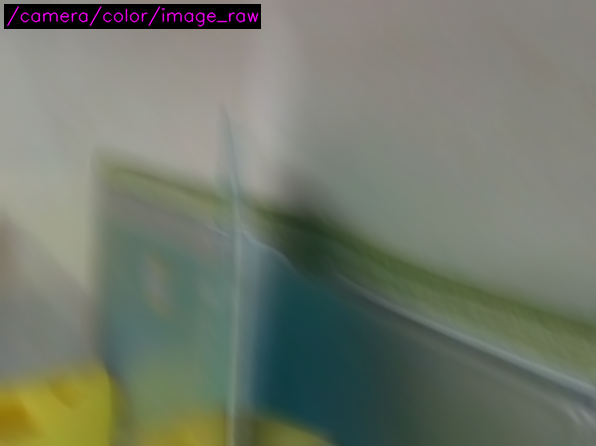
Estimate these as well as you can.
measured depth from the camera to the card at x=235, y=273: 14.0 centimeters
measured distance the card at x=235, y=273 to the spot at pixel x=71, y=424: 4.7 centimeters
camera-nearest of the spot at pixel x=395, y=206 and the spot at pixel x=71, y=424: The spot at pixel x=395, y=206
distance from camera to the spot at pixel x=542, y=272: 9.6 centimeters
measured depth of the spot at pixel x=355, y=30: 11.8 centimeters
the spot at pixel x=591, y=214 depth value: 9.1 centimeters
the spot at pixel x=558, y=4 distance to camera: 9.2 centimeters
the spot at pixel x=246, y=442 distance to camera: 8.4 centimeters
